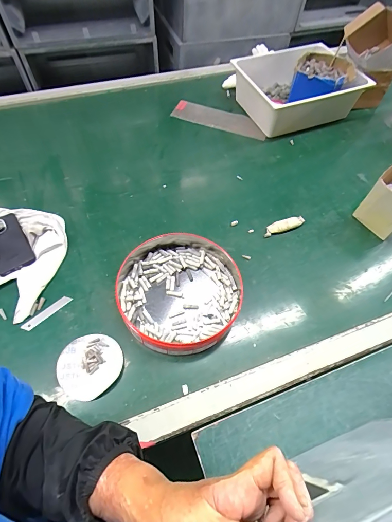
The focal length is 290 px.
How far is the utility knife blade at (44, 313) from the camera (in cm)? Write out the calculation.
Opposite edges: (23, 329), (69, 297)
True span ≈ 12.2 cm
Apparent span = sqrt((69 - 23)^2 + (329 - 297)^2) = 56 px
Distance from the camera = focal length * true span / apparent span = 290 * 12.2 / 56 = 63.2 cm
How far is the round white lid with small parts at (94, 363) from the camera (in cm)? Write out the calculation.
Opposite edges: (90, 334), (89, 401)
True span ≈ 13.1 cm
Apparent span = sqrt((90 - 89)^2 + (401 - 334)^2) = 67 px
Distance from the camera = focal length * true span / apparent span = 290 * 13.1 / 67 = 56.7 cm
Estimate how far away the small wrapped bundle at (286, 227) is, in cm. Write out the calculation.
Opposite edges: (265, 232), (304, 220)
True span ≈ 10.5 cm
Apparent span = sqrt((304 - 265)^2 + (232 - 220)^2) = 41 px
Distance from the camera = focal length * true span / apparent span = 290 * 10.5 / 41 = 74.3 cm
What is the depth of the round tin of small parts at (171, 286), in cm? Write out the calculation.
Opposite edges: (114, 294), (243, 294)
True span ≈ 27.9 cm
Apparent span = 243 - 114 = 129 px
Distance from the camera = focal length * true span / apparent span = 290 * 27.9 / 129 = 62.7 cm
